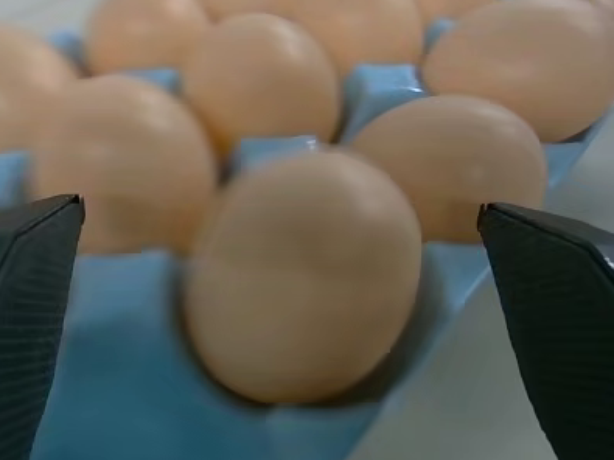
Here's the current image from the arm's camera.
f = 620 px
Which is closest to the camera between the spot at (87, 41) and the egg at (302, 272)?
the egg at (302, 272)

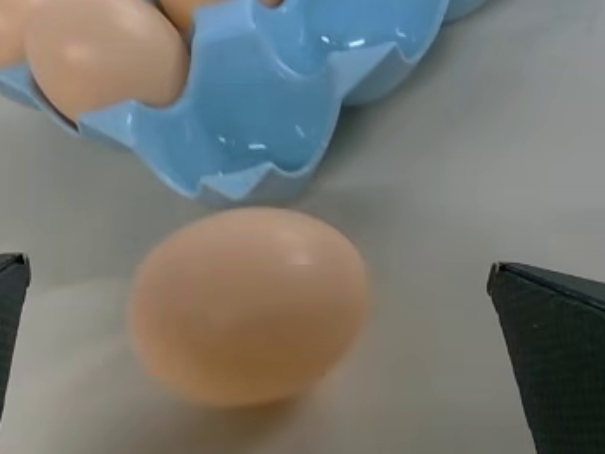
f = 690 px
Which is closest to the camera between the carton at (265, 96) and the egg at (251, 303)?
the egg

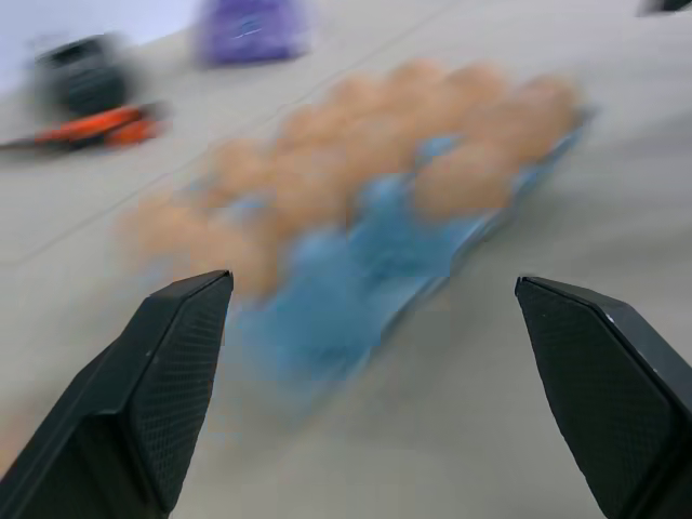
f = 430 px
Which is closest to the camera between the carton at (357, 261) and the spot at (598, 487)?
the spot at (598, 487)

